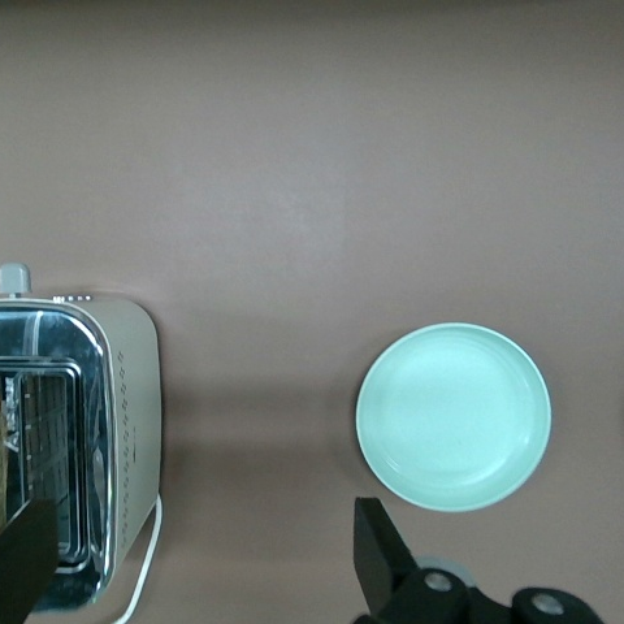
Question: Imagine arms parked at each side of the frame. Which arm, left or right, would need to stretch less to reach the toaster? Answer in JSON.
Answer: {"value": "left"}

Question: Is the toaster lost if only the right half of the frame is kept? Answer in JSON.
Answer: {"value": "yes"}

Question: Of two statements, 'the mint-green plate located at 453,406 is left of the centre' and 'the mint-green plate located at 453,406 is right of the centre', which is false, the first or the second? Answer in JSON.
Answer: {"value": "the first"}

